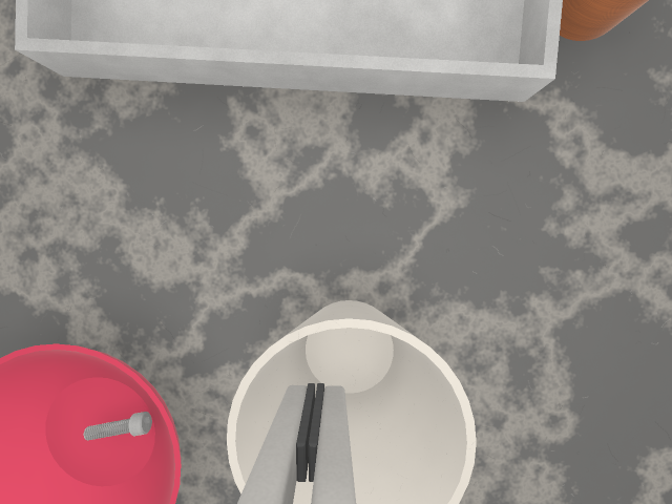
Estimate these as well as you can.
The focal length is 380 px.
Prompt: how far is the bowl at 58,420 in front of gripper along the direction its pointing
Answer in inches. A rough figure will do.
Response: The bowl at 58,420 is 4 inches ahead.

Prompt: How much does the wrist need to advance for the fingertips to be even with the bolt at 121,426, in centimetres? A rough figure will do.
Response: Approx. 9 centimetres.

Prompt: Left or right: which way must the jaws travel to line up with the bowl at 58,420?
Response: Left, that's it.

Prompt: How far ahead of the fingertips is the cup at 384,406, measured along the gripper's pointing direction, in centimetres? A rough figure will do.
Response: Approx. 8 centimetres.

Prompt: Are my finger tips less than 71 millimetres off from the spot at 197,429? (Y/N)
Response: N

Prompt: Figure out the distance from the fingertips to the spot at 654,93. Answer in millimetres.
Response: I'd put it at 252 millimetres.

